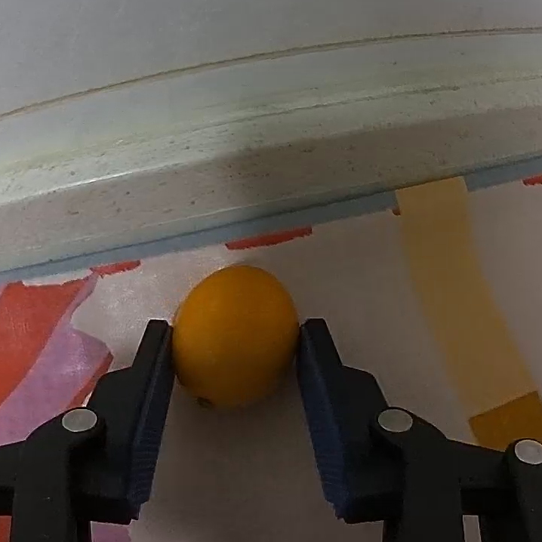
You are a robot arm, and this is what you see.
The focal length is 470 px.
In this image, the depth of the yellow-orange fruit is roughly 10.7 centimeters.
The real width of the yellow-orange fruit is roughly 3.1 centimeters.
